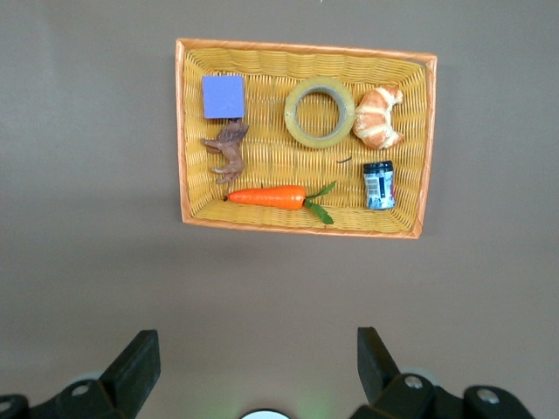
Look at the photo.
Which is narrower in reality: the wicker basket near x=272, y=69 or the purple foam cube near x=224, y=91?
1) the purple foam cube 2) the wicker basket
1
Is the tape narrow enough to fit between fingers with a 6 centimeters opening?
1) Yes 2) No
2
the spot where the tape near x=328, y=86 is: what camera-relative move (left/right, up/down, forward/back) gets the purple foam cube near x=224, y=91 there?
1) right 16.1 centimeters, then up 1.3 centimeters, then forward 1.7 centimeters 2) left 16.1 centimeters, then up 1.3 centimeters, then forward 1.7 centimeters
1
